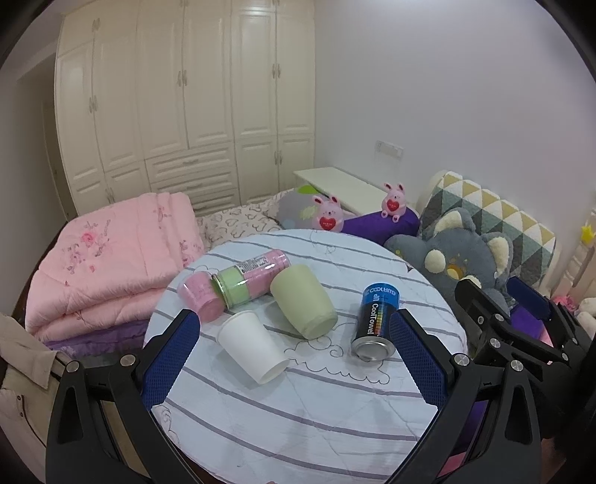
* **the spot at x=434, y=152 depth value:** 100.8 cm
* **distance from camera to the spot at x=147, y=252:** 80.8 cm
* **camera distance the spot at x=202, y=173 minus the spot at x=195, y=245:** 79.8 cm
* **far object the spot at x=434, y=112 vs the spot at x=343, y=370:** the spot at x=434, y=112
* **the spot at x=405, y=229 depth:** 92.7 cm
